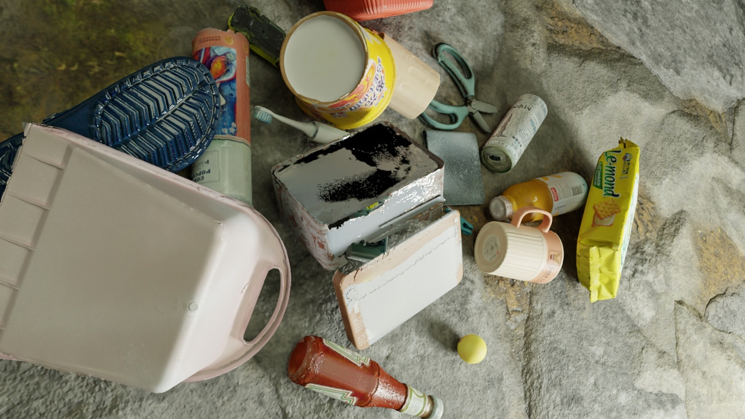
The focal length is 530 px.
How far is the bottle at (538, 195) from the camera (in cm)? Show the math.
Edge pixels: (488, 210), (588, 188)
True span across the view ≈ 16.5 cm
Span in the image = sqrt((588 - 488)^2 + (210 - 188)^2) = 102 px
Distance = focal length * true span / span in the image = 530 * 16.5 / 102 = 85.7 cm
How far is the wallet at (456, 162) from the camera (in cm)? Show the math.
Edge pixels: (449, 130), (460, 205)
True span across the view ≈ 11.6 cm
Span in the image = sqrt((460 - 449)^2 + (205 - 130)^2) = 76 px
Distance = focal length * true span / span in the image = 530 * 11.6 / 76 = 80.9 cm
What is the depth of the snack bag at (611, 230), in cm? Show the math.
Edge pixels: (623, 139), (590, 302)
True span across the view ≈ 27.9 cm
Span in the image = sqrt((623 - 590)^2 + (302 - 139)^2) = 166 px
Distance = focal length * true span / span in the image = 530 * 27.9 / 166 = 89.1 cm
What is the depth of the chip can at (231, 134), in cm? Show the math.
Edge pixels: (219, 29), (224, 194)
True span across the view ≈ 19.5 cm
Span in the image = sqrt((224 - 219)^2 + (194 - 29)^2) = 165 px
Distance = focal length * true span / span in the image = 530 * 19.5 / 165 = 62.6 cm
